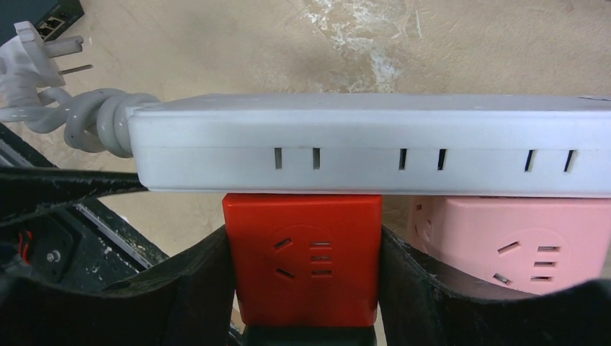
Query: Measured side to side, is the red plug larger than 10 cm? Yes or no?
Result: No.
